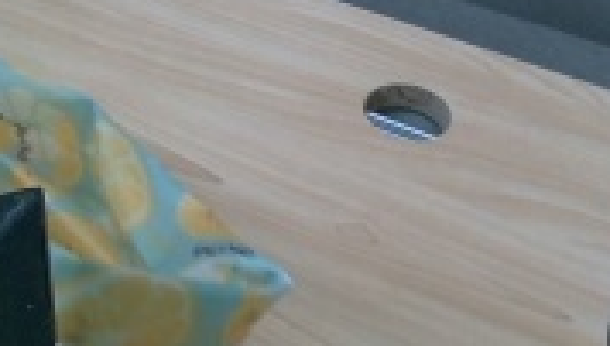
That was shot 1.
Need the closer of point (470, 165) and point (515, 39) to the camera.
Point (470, 165).
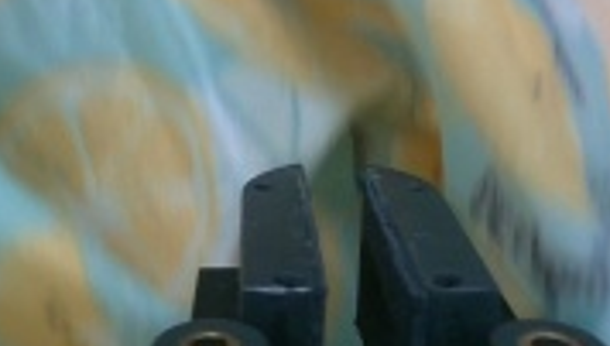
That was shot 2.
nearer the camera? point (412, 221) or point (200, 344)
Point (200, 344).
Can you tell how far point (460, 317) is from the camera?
Approximately 8 cm.
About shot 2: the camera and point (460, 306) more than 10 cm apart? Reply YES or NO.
NO.
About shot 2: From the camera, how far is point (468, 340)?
Approximately 8 cm.
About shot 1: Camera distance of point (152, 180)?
Approximately 27 cm.
